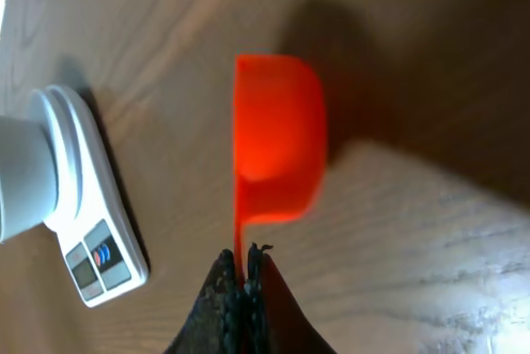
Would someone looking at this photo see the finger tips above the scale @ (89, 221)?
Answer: No.
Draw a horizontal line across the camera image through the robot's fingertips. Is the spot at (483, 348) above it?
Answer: No.
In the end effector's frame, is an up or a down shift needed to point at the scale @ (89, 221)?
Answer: For pointing at the scale @ (89, 221), the required vertical shift in gripper coordinates is down.
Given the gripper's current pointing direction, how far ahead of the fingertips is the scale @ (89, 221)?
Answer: The gripper's remaining advance to be level with the scale is 188 millimetres.
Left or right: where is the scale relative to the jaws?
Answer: Compared with the jaws, the scale is off to the left.
